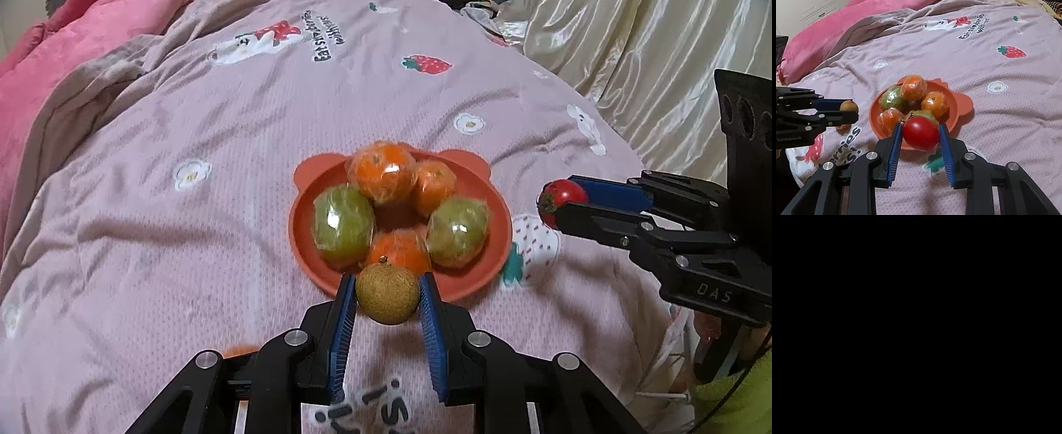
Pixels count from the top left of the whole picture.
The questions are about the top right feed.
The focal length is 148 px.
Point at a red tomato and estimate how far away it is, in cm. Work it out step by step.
Position in the image: (921, 136)
Opposite edges: (905, 122), (937, 145)
Size in the image = sqrt((937 - 905)^2 + (145 - 122)^2) = 39 px
Actual size: about 3.2 cm
Depth = focal length * actual size / size in the image = 148 * 3.2 / 39 = 12.1 cm
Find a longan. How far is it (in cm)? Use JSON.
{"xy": [848, 106], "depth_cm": 17.9}
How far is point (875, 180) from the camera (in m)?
0.06
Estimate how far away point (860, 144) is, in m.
0.22
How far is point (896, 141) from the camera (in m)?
0.10
